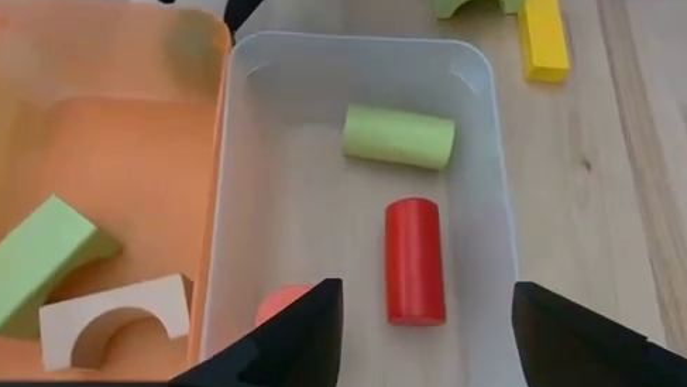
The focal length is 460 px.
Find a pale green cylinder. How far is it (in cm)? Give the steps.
Position in the image: (399, 137)
Endpoints: (344, 129), (451, 145)
Size in the image = sqrt((451 - 344)**2 + (145 - 129)**2) = 108 px
Physical size ~ 5.9 cm
Depth = focal length * physical size / size in the image = 460 * 5.9 / 108 = 25.1 cm
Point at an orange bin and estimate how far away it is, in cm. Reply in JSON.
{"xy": [4, 149], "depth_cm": 23.8}
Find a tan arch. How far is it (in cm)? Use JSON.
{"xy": [113, 324], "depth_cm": 21.2}
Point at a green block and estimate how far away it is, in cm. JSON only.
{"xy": [21, 264], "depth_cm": 20.1}
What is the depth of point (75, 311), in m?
0.197
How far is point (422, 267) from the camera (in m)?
0.227
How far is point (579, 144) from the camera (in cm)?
29.2
